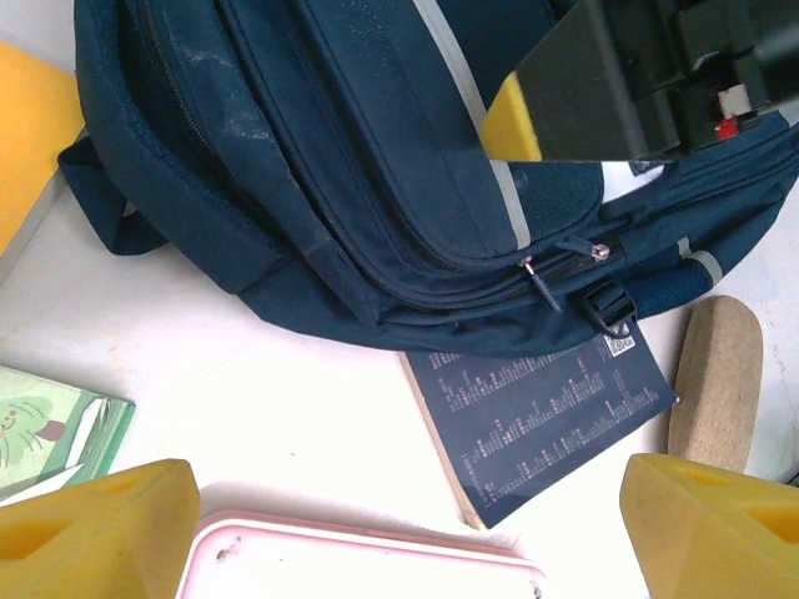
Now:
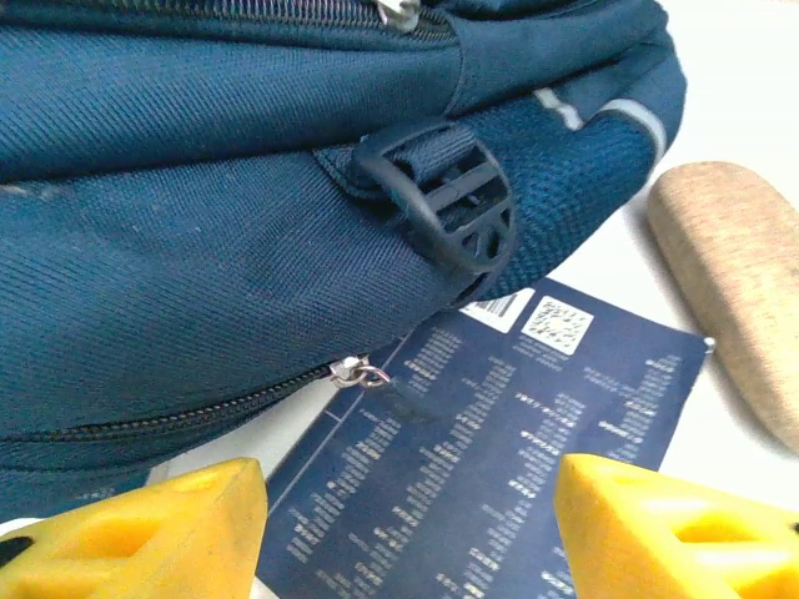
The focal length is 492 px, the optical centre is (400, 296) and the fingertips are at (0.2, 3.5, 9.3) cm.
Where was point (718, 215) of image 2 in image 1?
[732, 343]
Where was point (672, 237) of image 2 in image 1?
[700, 334]
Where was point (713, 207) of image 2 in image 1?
[733, 338]
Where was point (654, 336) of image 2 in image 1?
[655, 377]
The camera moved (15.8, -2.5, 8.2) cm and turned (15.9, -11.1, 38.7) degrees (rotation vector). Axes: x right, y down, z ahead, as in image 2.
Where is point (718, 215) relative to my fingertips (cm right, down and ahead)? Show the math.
Match in image 1: (732, 343)
Lens distortion: small
With the camera's turn undone = (732, 343) rotated by (-15.9, 11.1, -38.7) degrees = (881, 198)
Shift in x = 881 - 718 = 163 px
Pixels from centre = 881 - 400 = 481 px
Depth = (focal length * move right - pixels from centre * move ahead) / shift = (492 * 15.8 - 481 * 8.2) / 163 = (7773.6 - 3944.2) / 163 = 3829.4 / 163 = 23.5 cm
Right of the camera ≈ 15.4 cm
Down from the camera ≈ -3.9 cm
From the fingertips = (right, down, depth) - fingertips = (15.4, -3.9, 23.5) - (0.2, 3.5, 9.3) = (15.2, -7.4, 14.2) cm
Between the fingers? no
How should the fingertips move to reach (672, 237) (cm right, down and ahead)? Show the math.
Match in image 1: (700, 334)
Lens distortion: small
With the camera's turn undone = (700, 334) rotated by (-15.9, 11.1, -38.7) degrees = (840, 215)
Shift in x = 840 - 672 = 168 px
Pixels from centre = 840 - 400 = 440 px
Depth = (focal length * move right - pixels from centre * move ahead) / shift = (492 * 15.8 - 440 * 8.2) / 168 = (7773.6 - 3608) / 168 = 4165.6 / 168 = 24.8 cm
Right of the camera = (x - centre x) * depth / focal length = (672 - 400) * 24.8 / 492 = 13.7 cm
Down from the camera = (y - centre y) * depth / focal length = (237 - 296) * 24.8 / 492 = -3.0 cm
From the fingertips = (right, down, depth) - fingertips = (13.7, -3.0, 24.8) - (0.2, 3.5, 9.3) = (13.5, -6.5, 15.5) cm
Between the fingers? no
